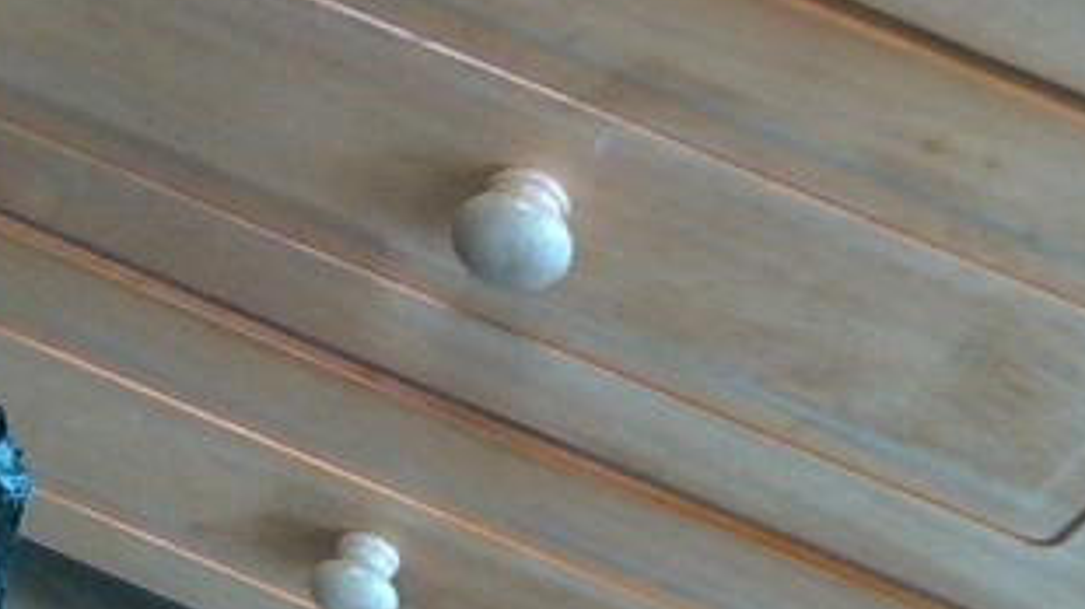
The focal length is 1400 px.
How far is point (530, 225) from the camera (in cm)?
28.2
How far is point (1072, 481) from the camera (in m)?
0.306
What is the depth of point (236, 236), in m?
0.333
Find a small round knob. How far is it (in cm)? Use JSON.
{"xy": [512, 232], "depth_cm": 28.4}
